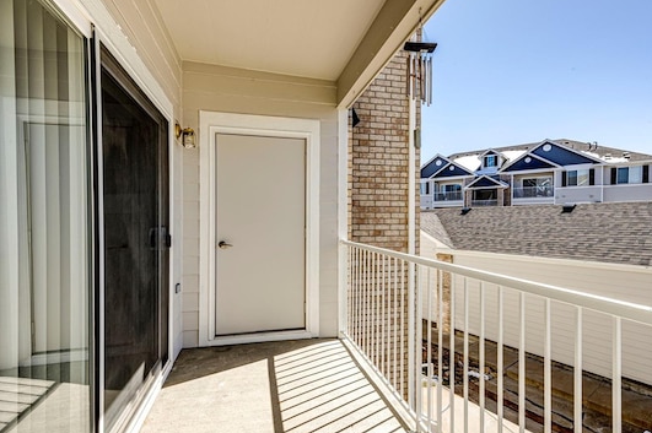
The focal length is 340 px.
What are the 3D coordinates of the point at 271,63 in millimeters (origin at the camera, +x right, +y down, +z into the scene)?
(-487, -1388, 3156)

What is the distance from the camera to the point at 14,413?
0.90 m

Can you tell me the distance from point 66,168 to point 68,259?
0.32 m

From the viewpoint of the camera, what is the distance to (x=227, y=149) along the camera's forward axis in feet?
10.6

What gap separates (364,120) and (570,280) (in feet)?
19.6

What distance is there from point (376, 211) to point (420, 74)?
2021 millimetres

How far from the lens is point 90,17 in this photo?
1358 mm

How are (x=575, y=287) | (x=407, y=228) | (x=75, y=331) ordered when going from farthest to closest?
(x=575, y=287)
(x=407, y=228)
(x=75, y=331)

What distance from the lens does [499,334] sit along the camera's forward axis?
1284 millimetres

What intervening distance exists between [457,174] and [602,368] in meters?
14.3

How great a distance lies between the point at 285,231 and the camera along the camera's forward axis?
3.30 meters

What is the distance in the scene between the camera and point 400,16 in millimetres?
2028

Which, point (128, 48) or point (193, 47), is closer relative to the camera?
point (128, 48)

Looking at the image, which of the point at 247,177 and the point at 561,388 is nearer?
the point at 247,177

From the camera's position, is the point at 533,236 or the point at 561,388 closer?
the point at 561,388

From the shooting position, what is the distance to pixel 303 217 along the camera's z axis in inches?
132

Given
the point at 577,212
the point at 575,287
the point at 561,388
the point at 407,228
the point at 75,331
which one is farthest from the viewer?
the point at 577,212

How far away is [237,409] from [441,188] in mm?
19192

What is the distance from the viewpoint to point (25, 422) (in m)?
0.95

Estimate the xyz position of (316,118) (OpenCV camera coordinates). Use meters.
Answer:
(-0.09, -0.97, 3.42)

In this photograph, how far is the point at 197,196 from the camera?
10.2ft

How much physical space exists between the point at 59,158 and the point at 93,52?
20.4 inches

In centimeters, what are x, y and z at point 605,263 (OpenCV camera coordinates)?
(523, 88, 621)
